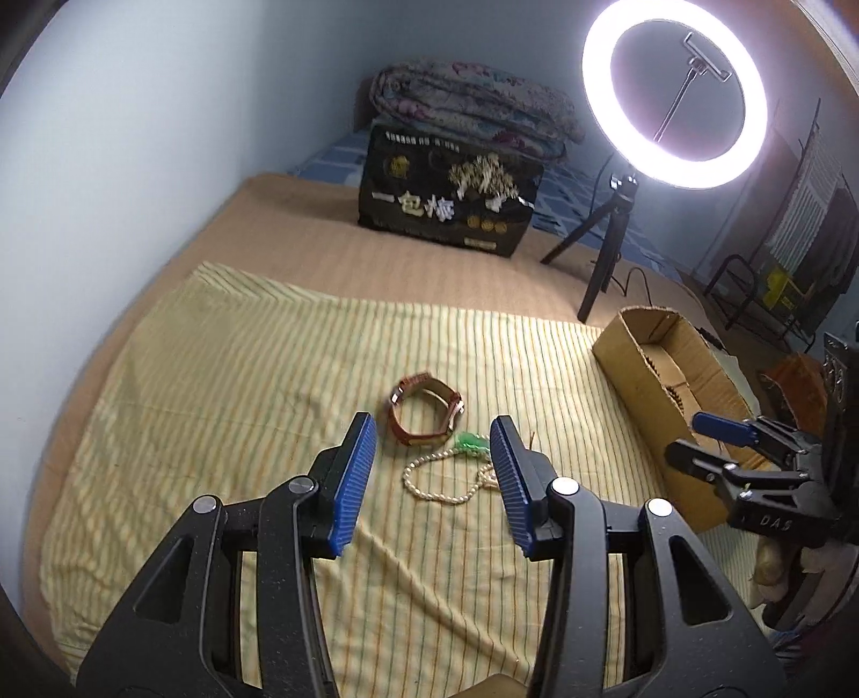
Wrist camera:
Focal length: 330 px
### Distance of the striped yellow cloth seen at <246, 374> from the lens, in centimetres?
24.1

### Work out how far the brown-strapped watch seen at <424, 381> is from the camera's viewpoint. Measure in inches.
10.4

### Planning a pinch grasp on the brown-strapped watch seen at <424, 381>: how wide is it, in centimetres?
5.5

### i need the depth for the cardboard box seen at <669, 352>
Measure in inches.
15.5

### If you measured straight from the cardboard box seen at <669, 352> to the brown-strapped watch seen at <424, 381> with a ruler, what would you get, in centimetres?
37.6

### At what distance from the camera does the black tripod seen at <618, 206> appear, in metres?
0.360

